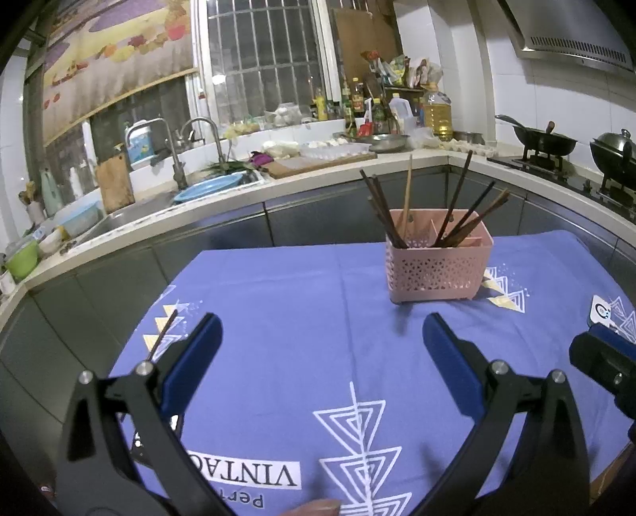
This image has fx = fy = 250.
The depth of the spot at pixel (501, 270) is 39.4 cm.
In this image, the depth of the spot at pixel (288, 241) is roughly 77.1 cm.
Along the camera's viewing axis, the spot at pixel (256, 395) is 26.1 cm out.
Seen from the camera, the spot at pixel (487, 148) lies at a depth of 84.5 cm.
